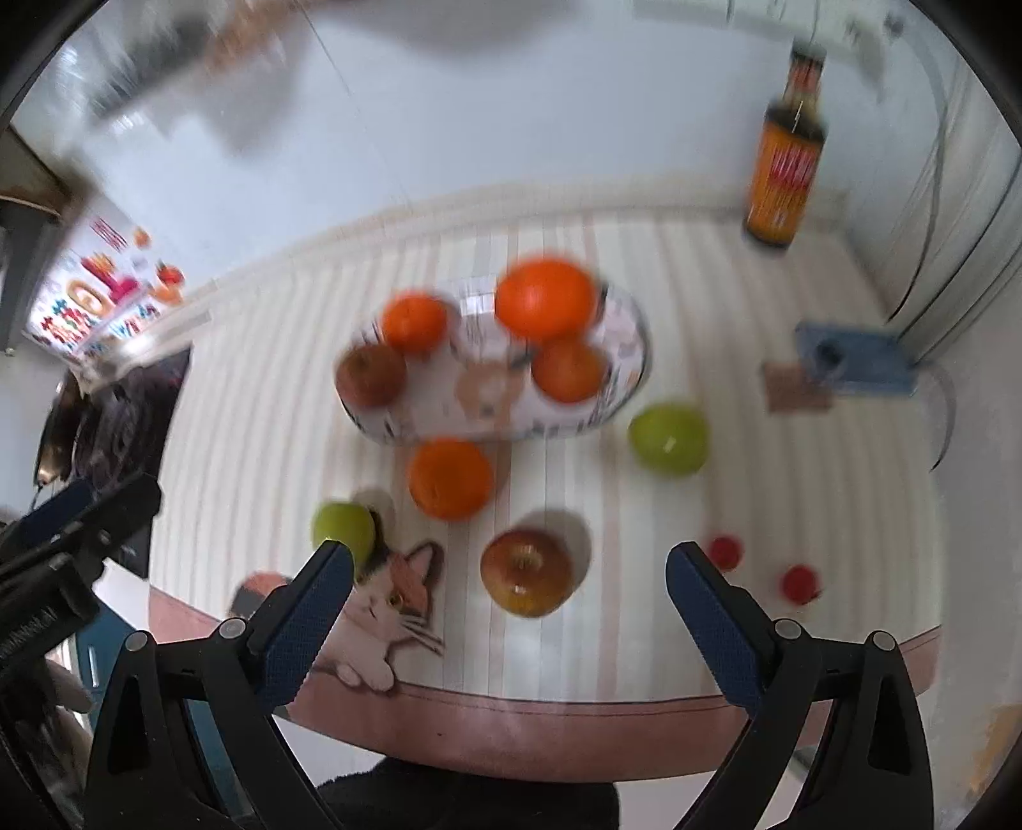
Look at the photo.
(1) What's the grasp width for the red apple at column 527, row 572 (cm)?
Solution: Around 6.1 cm.
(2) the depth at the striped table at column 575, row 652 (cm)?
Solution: Around 26.3 cm.
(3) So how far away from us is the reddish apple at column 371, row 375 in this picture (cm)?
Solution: Around 30.7 cm.
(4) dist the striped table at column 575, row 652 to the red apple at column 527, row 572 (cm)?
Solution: Around 8.9 cm.
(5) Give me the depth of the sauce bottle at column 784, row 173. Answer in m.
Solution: Around 0.242 m.
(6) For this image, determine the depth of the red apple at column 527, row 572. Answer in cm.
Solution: Around 24.0 cm.
